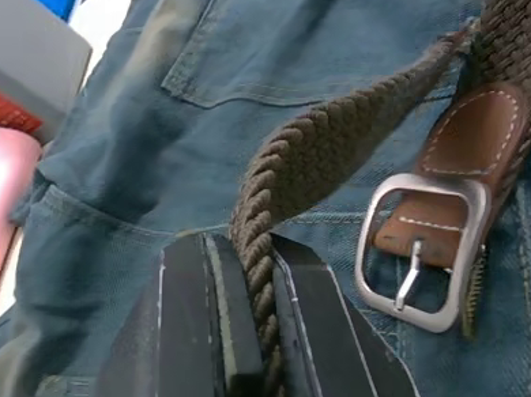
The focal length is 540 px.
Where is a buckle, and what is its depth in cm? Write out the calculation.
Pixel: (474, 193)
Edge pixels: (396, 316), (439, 178)
Span in pixels = √((439 − 396)² + (316 − 178)²) = 145 px
Real span ≈ 4.4 cm
Depth = focal length × real span / span in pixels = 540 × 4.4 / 145 = 16.4 cm
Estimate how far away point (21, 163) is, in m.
0.50
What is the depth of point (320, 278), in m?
0.07
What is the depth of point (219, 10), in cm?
34.9
